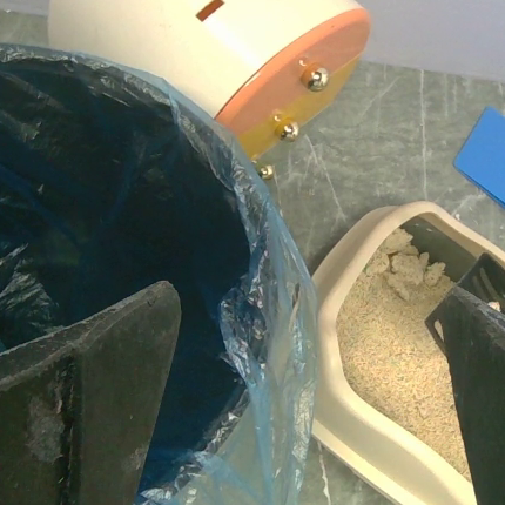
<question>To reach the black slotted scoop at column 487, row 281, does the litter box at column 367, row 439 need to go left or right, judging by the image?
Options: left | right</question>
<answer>right</answer>
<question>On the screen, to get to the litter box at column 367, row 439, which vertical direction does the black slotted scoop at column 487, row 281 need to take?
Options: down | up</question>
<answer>down</answer>
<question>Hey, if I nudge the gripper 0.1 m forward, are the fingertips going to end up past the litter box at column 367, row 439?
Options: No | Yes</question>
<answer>Yes</answer>
